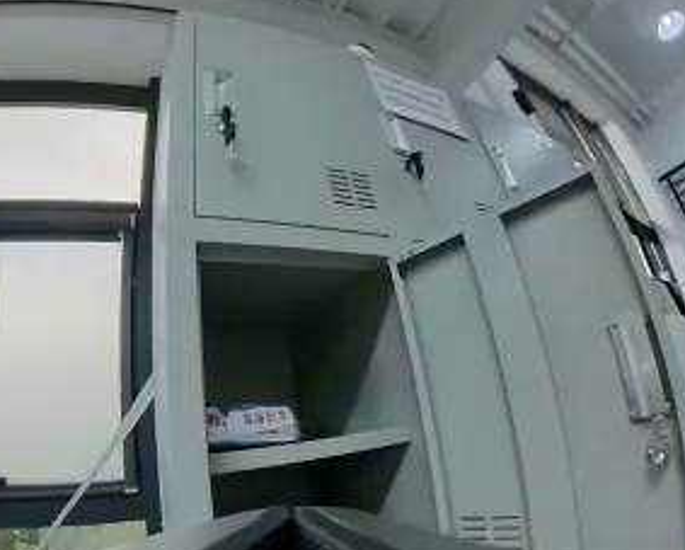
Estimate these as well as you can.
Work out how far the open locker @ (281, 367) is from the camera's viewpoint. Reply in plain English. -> 28.9 inches from the camera.
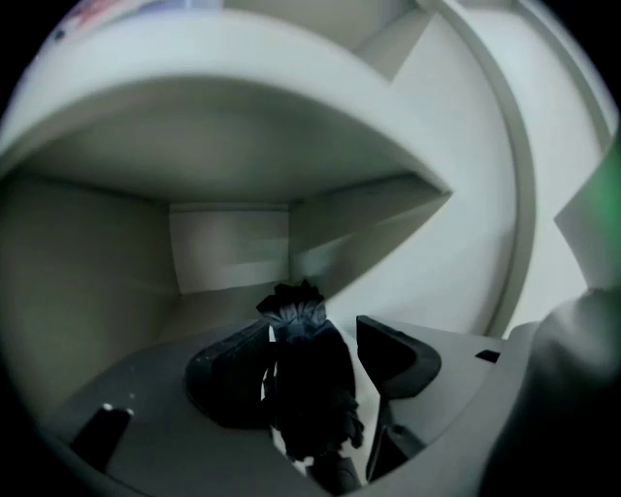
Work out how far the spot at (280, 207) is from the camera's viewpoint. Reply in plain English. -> 13.5 inches from the camera.
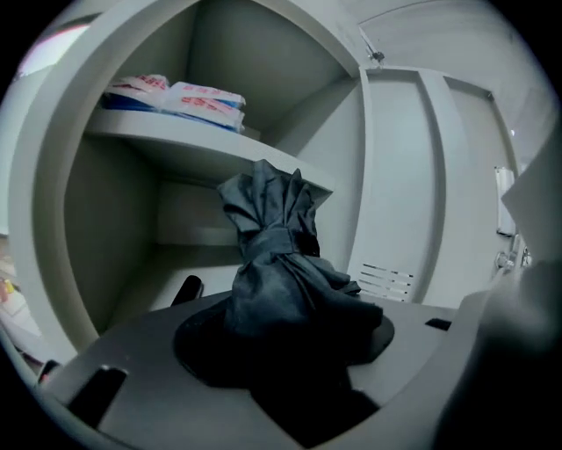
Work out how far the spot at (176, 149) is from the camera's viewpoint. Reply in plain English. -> 3.2 inches from the camera.
